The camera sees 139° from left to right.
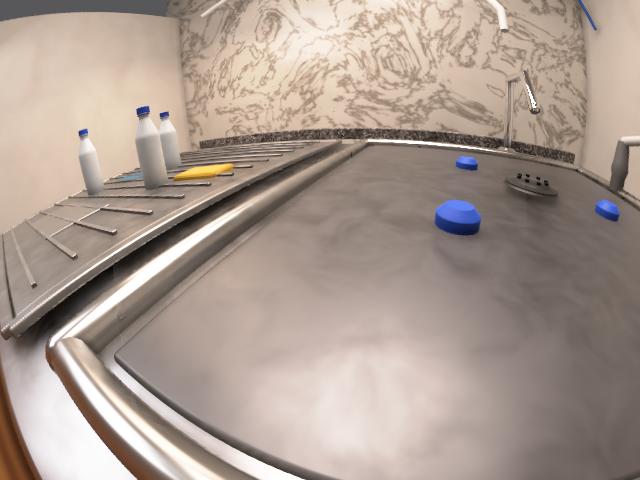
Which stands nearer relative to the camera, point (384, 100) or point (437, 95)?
point (437, 95)

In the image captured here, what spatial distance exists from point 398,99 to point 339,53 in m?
0.434

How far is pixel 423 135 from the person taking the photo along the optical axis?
37.44 inches

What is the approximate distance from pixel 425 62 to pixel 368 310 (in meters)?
1.471

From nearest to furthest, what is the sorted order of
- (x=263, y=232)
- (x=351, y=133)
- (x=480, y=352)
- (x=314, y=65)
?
(x=480, y=352)
(x=263, y=232)
(x=351, y=133)
(x=314, y=65)

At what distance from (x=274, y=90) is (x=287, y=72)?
148 mm

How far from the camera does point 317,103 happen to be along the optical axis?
1.441 m

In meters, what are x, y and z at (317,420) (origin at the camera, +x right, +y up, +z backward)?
(-0.001, -0.080, -0.098)

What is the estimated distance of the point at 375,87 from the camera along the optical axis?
1279mm

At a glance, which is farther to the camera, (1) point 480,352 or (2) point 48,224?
(2) point 48,224

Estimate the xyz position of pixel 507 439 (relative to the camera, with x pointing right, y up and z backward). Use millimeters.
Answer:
(82, -88, -71)

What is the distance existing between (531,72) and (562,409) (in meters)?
1.622

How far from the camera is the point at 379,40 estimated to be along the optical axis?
1135 mm

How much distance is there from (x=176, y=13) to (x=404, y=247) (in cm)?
254.7

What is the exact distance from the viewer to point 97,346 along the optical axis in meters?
0.130

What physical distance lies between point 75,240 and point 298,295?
0.362 m

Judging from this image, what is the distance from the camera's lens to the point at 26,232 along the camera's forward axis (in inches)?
14.32

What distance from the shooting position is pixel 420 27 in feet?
3.339

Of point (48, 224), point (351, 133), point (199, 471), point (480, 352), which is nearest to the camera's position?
point (199, 471)

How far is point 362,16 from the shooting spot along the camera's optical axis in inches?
42.94

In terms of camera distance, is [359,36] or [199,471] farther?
[359,36]

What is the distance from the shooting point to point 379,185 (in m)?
0.403

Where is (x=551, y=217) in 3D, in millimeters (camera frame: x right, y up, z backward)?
(320, 31, -266)
